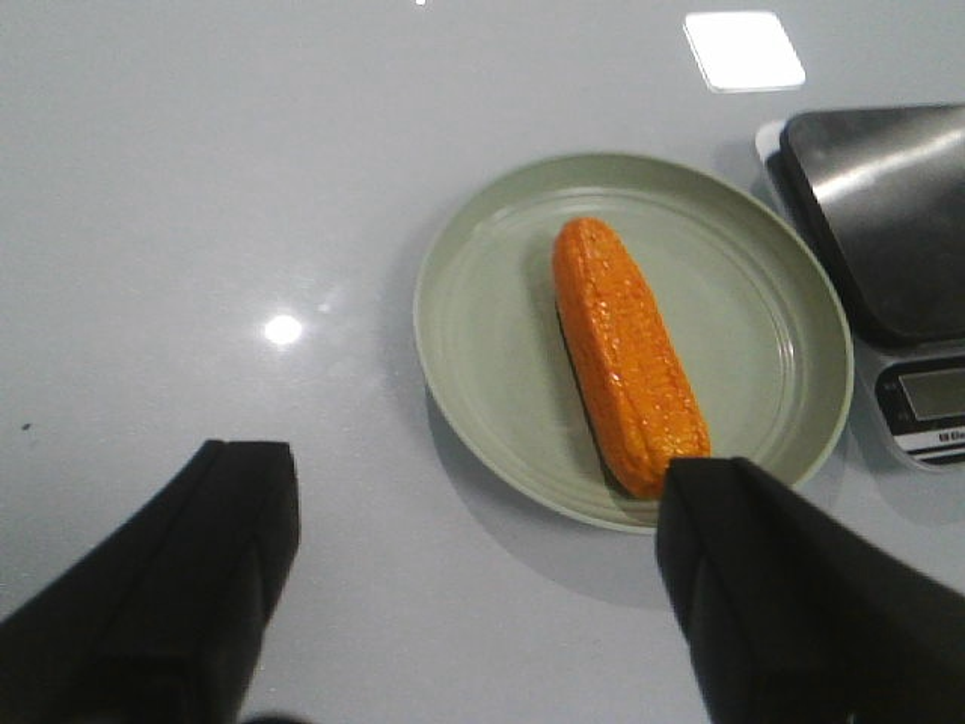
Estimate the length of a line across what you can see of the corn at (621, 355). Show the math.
Actual size ~ 4.2 cm
Endpoints: (576, 374), (668, 336)
Apparent size = sqrt((668 - 576)**2 + (374 - 336)**2) = 100 px
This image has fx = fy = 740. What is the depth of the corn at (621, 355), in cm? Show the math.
Depth = focal length * actual size / apparent size = 740 * 4.2 / 100 = 31.1 cm
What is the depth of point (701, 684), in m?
0.091
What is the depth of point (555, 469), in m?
0.311
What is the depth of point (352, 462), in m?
0.315
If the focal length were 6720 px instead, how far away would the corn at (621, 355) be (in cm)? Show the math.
Depth = focal length * actual size / apparent size = 6720 * 4.2 / 100 = 282.2 cm
